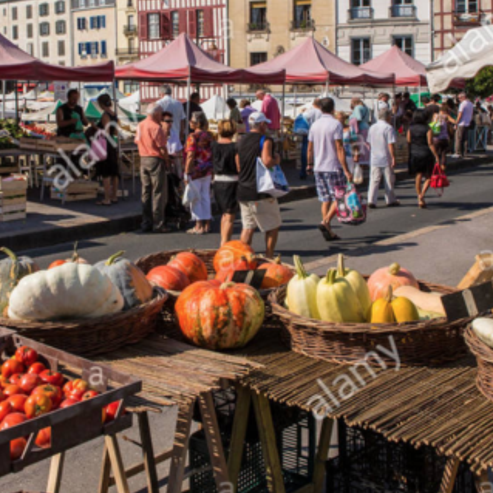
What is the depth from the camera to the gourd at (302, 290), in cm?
320.1
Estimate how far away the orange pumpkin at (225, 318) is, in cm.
321.5
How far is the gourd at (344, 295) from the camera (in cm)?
312.1
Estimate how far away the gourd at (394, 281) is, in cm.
368.3
